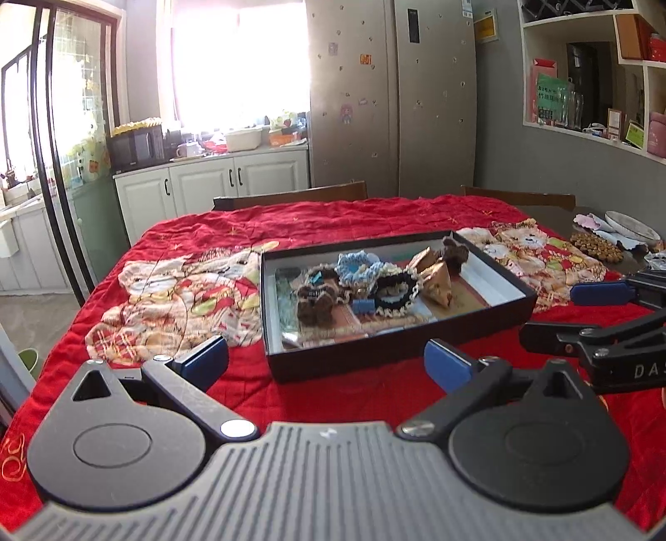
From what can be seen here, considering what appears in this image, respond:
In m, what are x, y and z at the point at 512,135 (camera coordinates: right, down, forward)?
(0.914, -0.650, 1.261)

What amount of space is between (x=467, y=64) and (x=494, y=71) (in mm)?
155

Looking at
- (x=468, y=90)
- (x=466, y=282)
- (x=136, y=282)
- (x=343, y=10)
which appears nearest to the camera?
(x=466, y=282)

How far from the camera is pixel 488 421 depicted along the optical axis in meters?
0.057

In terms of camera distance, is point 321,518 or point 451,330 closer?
point 321,518

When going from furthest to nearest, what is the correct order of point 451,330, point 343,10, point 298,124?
1. point 298,124
2. point 343,10
3. point 451,330

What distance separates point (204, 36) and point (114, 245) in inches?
67.85

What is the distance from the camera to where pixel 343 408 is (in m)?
0.251

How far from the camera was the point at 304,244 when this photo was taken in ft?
1.820

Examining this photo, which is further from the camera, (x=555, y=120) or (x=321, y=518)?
(x=555, y=120)

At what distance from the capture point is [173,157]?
181.3 cm

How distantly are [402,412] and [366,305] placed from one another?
5.63 inches

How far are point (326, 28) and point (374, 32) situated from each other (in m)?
0.235

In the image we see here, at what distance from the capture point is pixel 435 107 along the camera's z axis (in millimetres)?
1402

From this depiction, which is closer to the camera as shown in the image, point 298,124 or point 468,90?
point 468,90

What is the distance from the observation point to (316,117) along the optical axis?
1.389m

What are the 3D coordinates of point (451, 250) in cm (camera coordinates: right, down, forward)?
(16.8, -2.0, 40.5)

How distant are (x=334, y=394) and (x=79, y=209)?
7.107ft

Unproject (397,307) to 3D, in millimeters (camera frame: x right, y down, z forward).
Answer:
(79, 49, 352)

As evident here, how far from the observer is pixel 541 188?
1.131m

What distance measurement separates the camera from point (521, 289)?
344 mm

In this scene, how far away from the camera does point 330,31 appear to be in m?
1.183

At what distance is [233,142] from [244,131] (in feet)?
0.343
